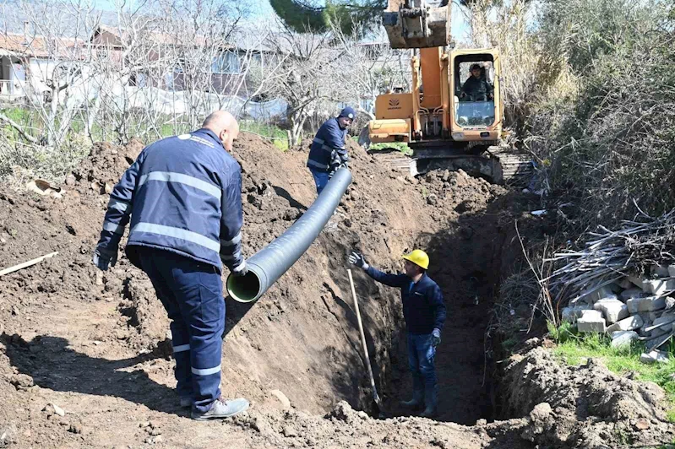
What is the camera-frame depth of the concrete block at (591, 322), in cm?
631.6
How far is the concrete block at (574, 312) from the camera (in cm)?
667.6
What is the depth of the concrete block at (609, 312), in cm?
635.2
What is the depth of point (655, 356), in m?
5.656
